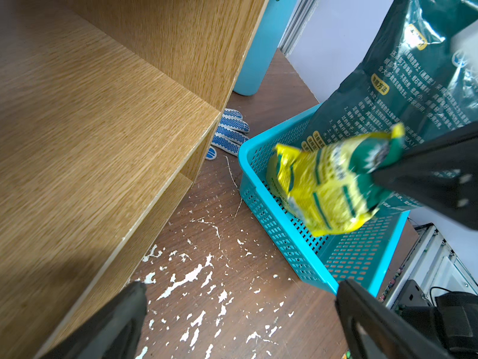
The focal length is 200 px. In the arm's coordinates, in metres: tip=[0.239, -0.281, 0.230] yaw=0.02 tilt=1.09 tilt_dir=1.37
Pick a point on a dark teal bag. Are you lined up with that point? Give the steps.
Dark teal bag: pixel (414, 84)
Where the gripper would land, going straight down: (173, 307)
Offset right in the picture ≈ 0.195 m
Offset up in the picture ≈ 0.194 m
Picture right, in the arm's axes = (cos(yaw), sin(yaw)) = (cos(0.02), sin(0.02)) = (1.000, 0.020)
Picture up, in the arm's axes = (-sin(yaw), cos(yaw)) = (-0.020, 1.000)
Move = offset right × picture right + offset up × picture up = 0.195 × (1.000, 0.020) + 0.194 × (-0.020, 1.000) = (0.191, 0.198) m
Goal = tip + move = (0.239, -0.281) + (0.191, 0.198) = (0.430, -0.083) m
Length of the move = √(0.191² + 0.198²) = 0.275 m
Lined up (within 0.02 m)? 0.275 ≥ 0.02, so no
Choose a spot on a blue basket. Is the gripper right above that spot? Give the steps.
Blue basket: pixel (360, 252)
Where the gripper would land, going straight down: (173, 307)
Offset right in the picture ≈ 0.286 m
Offset up in the picture ≈ 0.074 m
Picture right, in the arm's axes = (cos(yaw), sin(yaw)) = (cos(0.02), sin(0.02)) = (1.000, 0.020)
Picture up, in the arm's axes = (-sin(yaw), cos(yaw)) = (-0.020, 1.000)
Move = offset right × picture right + offset up × picture up = 0.286 × (1.000, 0.020) + 0.074 × (-0.020, 1.000) = (0.285, 0.080) m
Goal = tip + move = (0.239, -0.281) + (0.285, 0.080) = (0.524, -0.201) m
Length of the move = √(0.285² + 0.080²) = 0.296 m
Lined up (within 0.02 m)? 0.296 ≥ 0.02, so no
